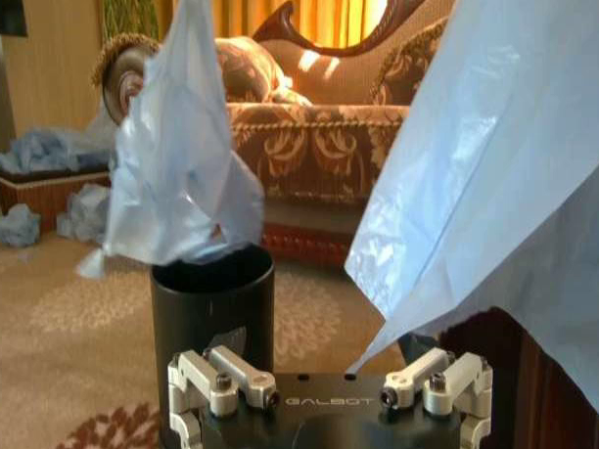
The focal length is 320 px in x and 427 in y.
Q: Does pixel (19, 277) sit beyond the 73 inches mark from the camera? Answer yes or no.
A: No.
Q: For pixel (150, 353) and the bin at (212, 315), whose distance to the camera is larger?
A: Pixel (150, 353).
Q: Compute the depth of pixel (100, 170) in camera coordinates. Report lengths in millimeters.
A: 1650 millimeters.
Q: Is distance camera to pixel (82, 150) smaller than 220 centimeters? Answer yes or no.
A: Yes.
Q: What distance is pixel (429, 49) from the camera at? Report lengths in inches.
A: 57.1 inches.
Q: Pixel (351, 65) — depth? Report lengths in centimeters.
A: 178.2 centimeters.
